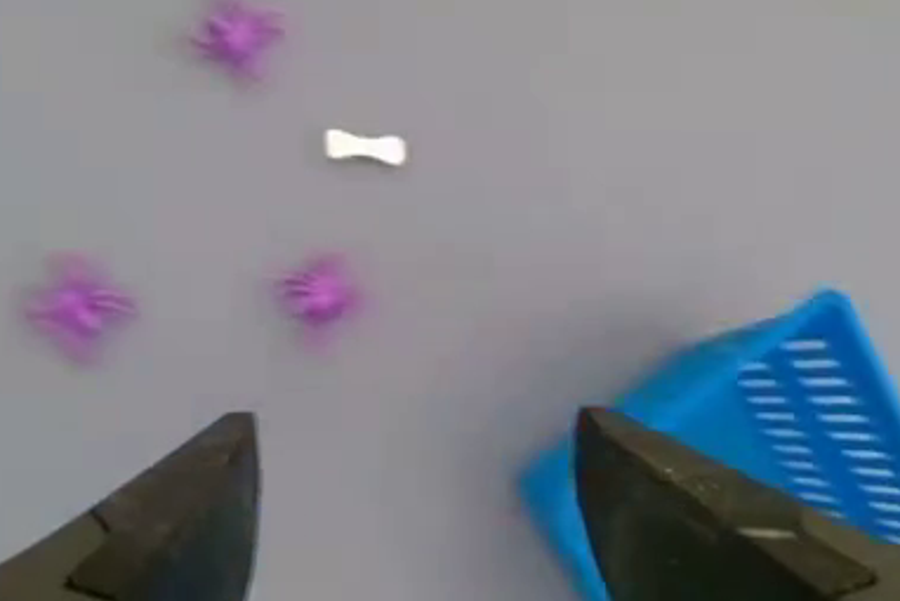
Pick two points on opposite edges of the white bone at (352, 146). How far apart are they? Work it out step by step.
Actual span ≈ 2.8 cm
Endpoints: (322, 143), (407, 152)
Span in the image = sqrt((407 - 322)^2 + (152 - 143)^2) = 85 px
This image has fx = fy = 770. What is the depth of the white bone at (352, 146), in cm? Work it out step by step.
Depth = focal length * actual span / span in the image = 770 * 2.8 / 85 = 25.4 cm
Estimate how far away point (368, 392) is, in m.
0.249
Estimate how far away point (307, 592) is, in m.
0.244
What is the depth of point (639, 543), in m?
0.086
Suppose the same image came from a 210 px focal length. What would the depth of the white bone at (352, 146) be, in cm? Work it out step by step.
Depth = focal length * actual span / span in the image = 210 * 2.8 / 85 = 6.9 cm
